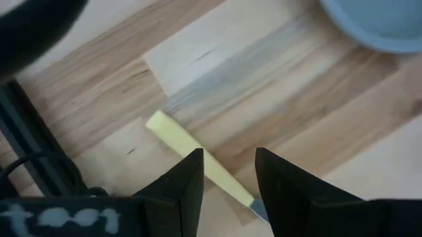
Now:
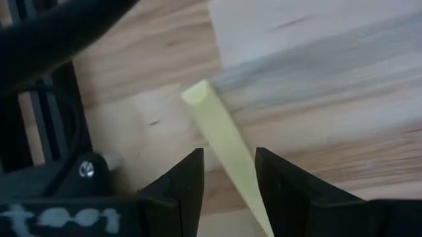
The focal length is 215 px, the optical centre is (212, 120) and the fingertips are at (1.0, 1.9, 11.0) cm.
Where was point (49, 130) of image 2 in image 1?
[50, 184]
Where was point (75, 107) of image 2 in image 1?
[65, 160]
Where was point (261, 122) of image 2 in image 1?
[205, 126]
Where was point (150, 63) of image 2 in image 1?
[113, 109]
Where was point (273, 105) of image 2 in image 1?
[208, 112]
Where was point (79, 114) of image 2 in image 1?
[70, 164]
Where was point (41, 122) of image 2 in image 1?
[39, 180]
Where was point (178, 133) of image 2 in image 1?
[150, 152]
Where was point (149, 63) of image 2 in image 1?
[113, 109]
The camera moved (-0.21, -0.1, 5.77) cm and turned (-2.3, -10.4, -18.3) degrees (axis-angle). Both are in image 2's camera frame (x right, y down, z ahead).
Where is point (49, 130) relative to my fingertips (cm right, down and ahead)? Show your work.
Same point in image 1: (50, 184)
Lens distortion: small
With the camera's turn undone = (50, 184) rotated by (2.3, 10.4, 18.3) degrees = (96, 126)
Shift in x = 96 - 49 = 47 px
Pixels from centre = 96 - 212 = -116 px
Depth = (focal length * move right - pixels from centre * move ahead) / shift = (215 * (-0.21) - (-116) * 5.77) / 47 = (-45.15 - (-669.32)) / 47 = 624.17 / 47 = 13.3 cm
Right of the camera = (x - centre x) * depth / focal length = (49 - 212) * 13.3 / 215 = -10.1 cm
Down from the camera = (y - centre y) * depth / focal length = (130 - 120) * 13.3 / 215 = 0.6 cm
Offset = (right, down, depth) - fingertips = (-10.1, 0.6, 13.3) - (1.0, 1.9, 11.0) = (-11.1, -1.3, 2.3) cm
Between the fingers? no
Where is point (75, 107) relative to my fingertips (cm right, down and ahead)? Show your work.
Same point in image 1: (65, 160)
Lens distortion: small
With the camera's turn undone = (65, 160) rotated by (2.3, 10.4, 18.3) degrees = (113, 110)
Shift in x = 113 - 75 = 38 px
Pixels from centre = 113 - 212 = -99 px
Depth = (focal length * move right - pixels from centre * move ahead) / shift = (215 * (-0.21) - (-99) * 5.77) / 38 = (-45.15 - (-571.23)) / 38 = 526.08 / 38 = 13.8 cm
Right of the camera = (x - centre x) * depth / focal length = (75 - 212) * 13.8 / 215 = -8.8 cm
Down from the camera = (y - centre y) * depth / focal length = (107 - 120) * 13.8 / 215 = -0.8 cm
Offset = (right, down, depth) - fingertips = (-8.8, -0.8, 13.8) - (1.0, 1.9, 11.0) = (-9.8, -2.7, 2.8) cm
Between the fingers? no
